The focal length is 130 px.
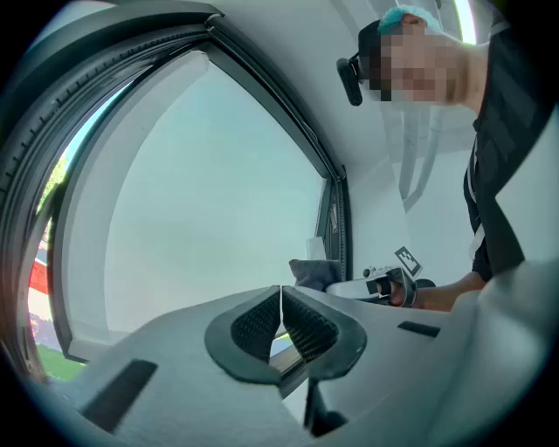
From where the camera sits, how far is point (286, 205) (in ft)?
1.558

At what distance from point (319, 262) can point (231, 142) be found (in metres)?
0.348

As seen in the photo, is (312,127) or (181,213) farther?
(312,127)

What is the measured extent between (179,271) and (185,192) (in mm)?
167

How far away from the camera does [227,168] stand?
0.305 meters

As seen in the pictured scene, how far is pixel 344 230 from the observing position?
0.592 metres

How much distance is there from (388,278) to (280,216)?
35.5cm

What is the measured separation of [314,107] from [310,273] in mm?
559

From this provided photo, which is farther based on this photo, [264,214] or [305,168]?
[305,168]

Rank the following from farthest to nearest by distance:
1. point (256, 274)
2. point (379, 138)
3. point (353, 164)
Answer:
point (353, 164) > point (379, 138) > point (256, 274)

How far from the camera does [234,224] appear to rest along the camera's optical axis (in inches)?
12.89

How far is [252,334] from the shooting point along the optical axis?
0.069 metres

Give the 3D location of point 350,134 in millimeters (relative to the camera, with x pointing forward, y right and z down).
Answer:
(502, 328, -414)

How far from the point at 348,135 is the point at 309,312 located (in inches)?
28.02

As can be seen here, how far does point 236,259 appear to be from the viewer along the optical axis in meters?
0.331

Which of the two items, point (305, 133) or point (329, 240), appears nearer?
point (305, 133)

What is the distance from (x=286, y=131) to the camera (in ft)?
1.508

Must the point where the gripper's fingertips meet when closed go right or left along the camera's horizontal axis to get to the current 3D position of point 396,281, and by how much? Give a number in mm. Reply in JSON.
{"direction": "right", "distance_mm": 174}

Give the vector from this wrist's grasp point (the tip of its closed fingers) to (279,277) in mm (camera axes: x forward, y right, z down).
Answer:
(347, -8, 145)

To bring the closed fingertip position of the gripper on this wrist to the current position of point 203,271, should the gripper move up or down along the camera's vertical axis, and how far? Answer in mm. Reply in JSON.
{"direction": "down", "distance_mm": 60}

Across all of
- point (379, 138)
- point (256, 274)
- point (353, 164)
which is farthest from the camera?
point (353, 164)

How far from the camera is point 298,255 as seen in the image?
0.541 metres

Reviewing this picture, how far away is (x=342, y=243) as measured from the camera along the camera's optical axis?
57.6 cm

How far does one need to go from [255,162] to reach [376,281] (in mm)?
398

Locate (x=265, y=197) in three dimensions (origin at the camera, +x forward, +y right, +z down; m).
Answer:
(0.400, -0.046, -0.077)

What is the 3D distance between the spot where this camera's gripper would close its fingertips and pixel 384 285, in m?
0.162

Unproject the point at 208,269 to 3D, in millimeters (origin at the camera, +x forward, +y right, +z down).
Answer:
(275, -166, 108)
